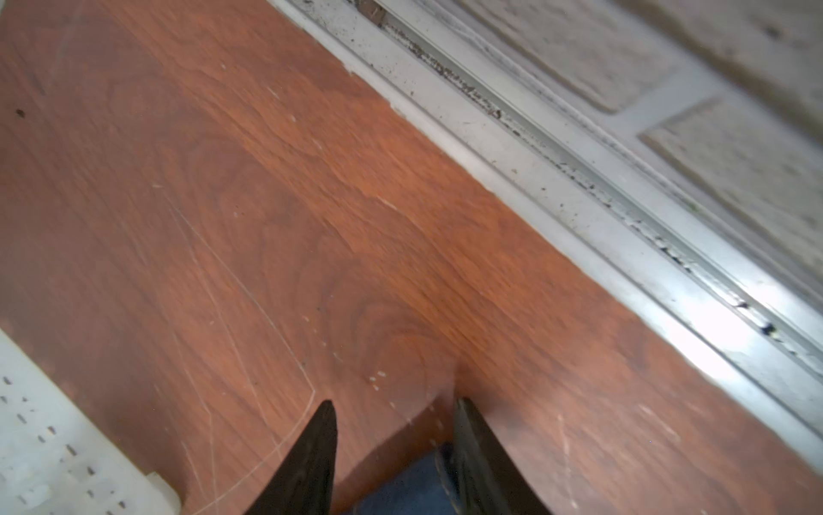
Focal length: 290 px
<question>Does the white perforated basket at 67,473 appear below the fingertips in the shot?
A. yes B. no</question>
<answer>A</answer>
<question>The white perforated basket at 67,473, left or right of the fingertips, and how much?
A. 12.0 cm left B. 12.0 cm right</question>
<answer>A</answer>
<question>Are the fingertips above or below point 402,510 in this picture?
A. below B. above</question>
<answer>B</answer>
